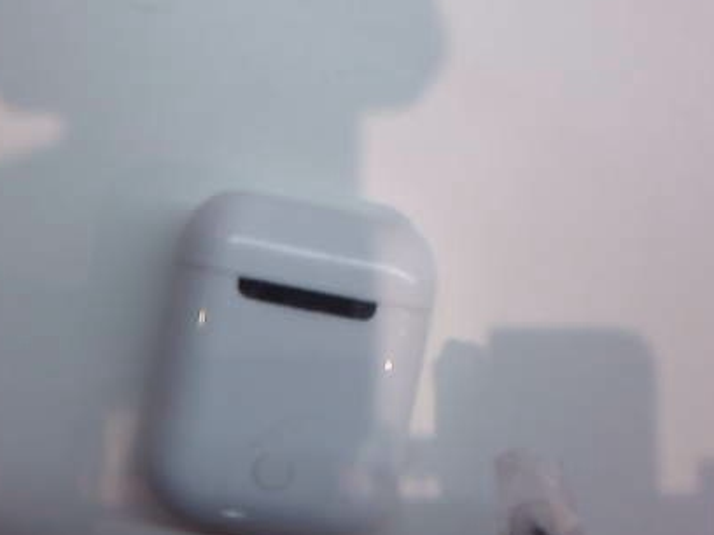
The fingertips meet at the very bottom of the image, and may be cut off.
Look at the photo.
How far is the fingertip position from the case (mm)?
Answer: roughly 34 mm
